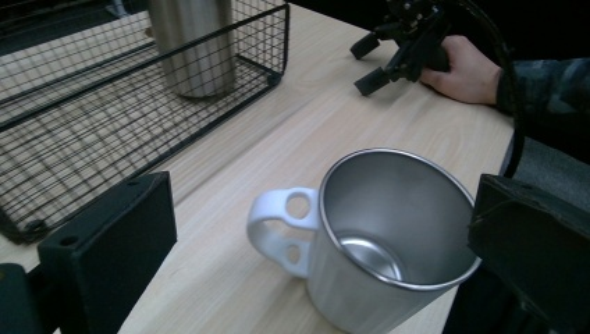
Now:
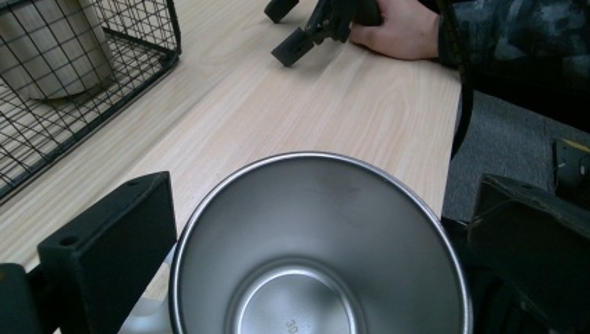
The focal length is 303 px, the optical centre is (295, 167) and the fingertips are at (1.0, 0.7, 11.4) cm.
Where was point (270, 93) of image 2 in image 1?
[350, 114]
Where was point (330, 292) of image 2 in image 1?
[383, 260]
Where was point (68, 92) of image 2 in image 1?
[208, 94]
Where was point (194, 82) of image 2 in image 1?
[291, 98]
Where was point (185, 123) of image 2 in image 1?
[284, 127]
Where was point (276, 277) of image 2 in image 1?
[346, 243]
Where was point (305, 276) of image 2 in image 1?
[366, 246]
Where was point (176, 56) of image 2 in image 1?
[280, 77]
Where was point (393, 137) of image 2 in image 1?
[446, 162]
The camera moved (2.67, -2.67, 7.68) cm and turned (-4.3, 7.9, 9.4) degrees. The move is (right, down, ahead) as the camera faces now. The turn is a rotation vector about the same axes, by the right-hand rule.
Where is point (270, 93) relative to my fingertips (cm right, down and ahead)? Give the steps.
In image 1: (350, 114)
Lens distortion: small
Without the rotation = (350, 114) rotated by (4.3, -7.9, -9.4) degrees = (297, 86)
Shift in x = 297 - 270 = 27 px
Pixels from centre = 297 - 295 = 2 px
Depth = (focal length * move right - pixels from centre * move ahead) / shift = (303 * 2.67 - 2 * 7.68) / 27 = (809.01 - 15.36) / 27 = 793.65 / 27 = 29.4 cm
Right of the camera = (x - centre x) * depth / focal length = (270 - 295) * 29.4 / 303 = -2.4 cm
Down from the camera = (y - centre y) * depth / focal length = (93 - 167) * 29.4 / 303 = -7.2 cm
Offset = (right, down, depth) - fingertips = (-2.4, -7.2, 29.4) - (1.0, 0.7, 11.4) = (-3.4, -7.9, 18.0) cm
If I closed now, would that point be between the fingertips? no
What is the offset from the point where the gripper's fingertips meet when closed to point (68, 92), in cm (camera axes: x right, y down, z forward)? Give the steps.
In image 1: (208, 94)
Lens distortion: small
Without the rotation = (208, 94) rotated by (4.3, -7.9, -9.4) degrees = (145, 85)
Shift in x = 145 - 68 = 77 px
Pixels from centre = 145 - 295 = -150 px
Depth = (focal length * move right - pixels from centre * move ahead) / shift = (303 * 2.67 - (-150) * 7.68) / 77 = (809.01 - (-1152)) / 77 = 1961.01 / 77 = 25.5 cm
Right of the camera: about -19.3 cm
Down from the camera: about -6.4 cm
Offset = (right, down, depth) - fingertips = (-19.3, -6.4, 25.5) - (1.0, 0.7, 11.4) = (-20.3, -7.1, 14.1) cm
If I closed now, would that point be between the fingertips? no
